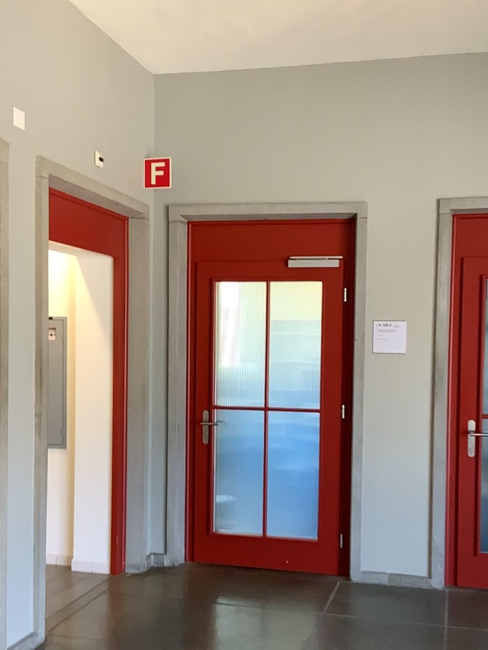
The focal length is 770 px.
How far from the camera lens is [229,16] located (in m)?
4.30

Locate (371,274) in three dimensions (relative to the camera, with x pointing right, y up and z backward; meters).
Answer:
(0.83, 0.33, -4.98)

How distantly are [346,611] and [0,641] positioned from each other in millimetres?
1888

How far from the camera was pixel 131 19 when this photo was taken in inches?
174

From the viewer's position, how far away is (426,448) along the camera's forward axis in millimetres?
4868

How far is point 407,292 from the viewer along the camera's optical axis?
4930 millimetres

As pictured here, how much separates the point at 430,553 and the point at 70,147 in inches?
129

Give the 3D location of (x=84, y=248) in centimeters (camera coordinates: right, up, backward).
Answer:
(-95, 45, -467)

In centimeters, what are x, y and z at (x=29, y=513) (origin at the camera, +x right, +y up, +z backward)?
(-106, -94, -385)

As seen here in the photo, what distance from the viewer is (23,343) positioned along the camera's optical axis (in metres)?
3.83

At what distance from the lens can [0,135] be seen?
11.9 feet

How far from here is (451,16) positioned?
4186 mm

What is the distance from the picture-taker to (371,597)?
461 centimetres

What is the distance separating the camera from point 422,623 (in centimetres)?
418

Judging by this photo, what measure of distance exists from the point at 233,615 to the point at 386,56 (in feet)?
11.6

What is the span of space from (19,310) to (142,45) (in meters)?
2.00
